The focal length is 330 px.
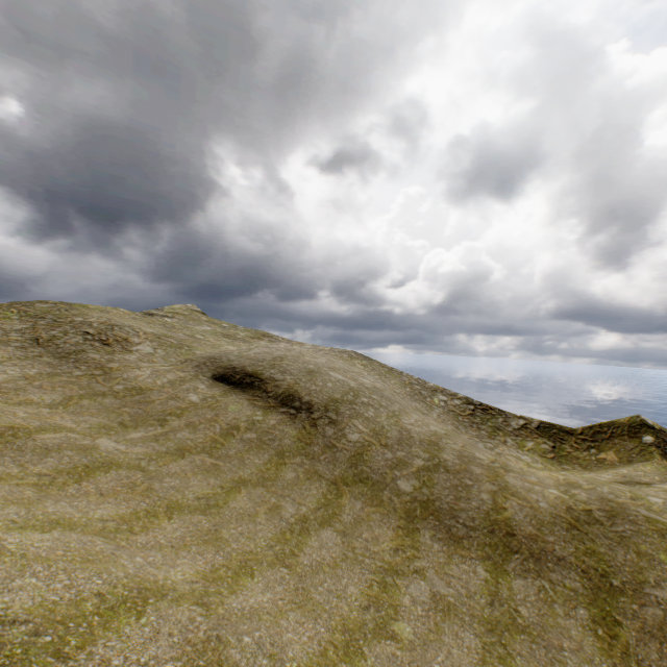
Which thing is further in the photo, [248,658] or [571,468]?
[571,468]

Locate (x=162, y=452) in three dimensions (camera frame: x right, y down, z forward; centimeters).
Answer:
(-693, 482, 1348)

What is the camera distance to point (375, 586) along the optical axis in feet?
31.6

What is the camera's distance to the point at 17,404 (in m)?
13.6

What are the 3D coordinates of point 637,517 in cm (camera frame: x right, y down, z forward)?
(1274, 771, 1398)

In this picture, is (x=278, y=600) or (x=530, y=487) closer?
(x=278, y=600)

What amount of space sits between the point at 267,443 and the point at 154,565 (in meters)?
9.00

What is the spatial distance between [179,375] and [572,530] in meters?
21.7

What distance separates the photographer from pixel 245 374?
22562 mm

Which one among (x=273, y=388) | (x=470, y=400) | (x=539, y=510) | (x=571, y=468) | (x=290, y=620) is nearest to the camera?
(x=290, y=620)

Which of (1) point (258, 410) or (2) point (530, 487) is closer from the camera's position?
(2) point (530, 487)

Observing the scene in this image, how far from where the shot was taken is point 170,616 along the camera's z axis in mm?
5840

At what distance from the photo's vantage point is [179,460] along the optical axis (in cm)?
1336

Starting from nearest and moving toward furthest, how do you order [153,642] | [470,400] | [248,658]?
[153,642], [248,658], [470,400]

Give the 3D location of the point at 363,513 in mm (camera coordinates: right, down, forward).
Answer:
(1156, 6995, 12977)

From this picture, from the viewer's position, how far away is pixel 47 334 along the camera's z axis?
2259 cm

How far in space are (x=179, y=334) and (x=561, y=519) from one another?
33.2 meters

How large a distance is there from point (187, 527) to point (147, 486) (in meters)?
2.45

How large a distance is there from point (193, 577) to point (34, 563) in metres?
3.03

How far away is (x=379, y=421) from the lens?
2009 centimetres

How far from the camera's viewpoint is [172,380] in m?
20.6

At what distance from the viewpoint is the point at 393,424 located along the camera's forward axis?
2009 centimetres

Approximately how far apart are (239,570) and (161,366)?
58.2 ft
